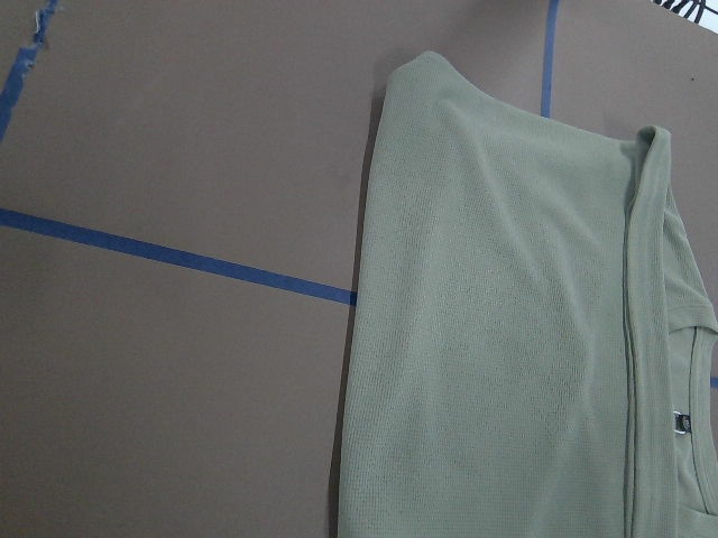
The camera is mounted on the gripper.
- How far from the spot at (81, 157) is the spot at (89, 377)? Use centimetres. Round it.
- around 14 cm
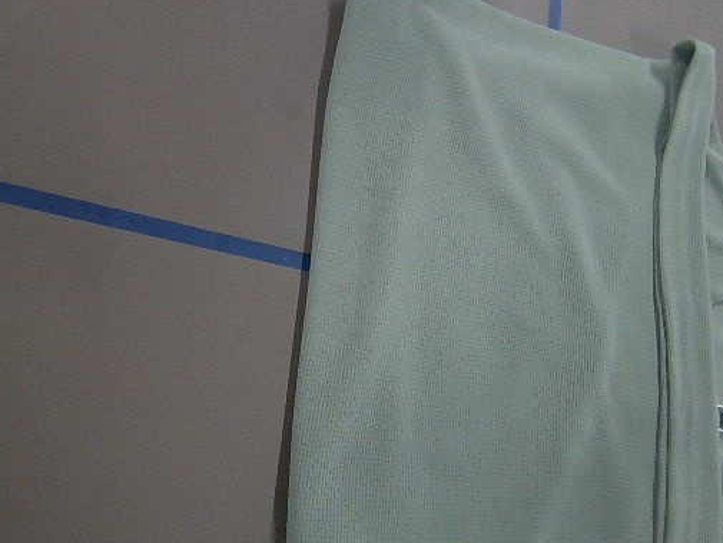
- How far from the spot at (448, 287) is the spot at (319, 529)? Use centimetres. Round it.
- around 15 cm
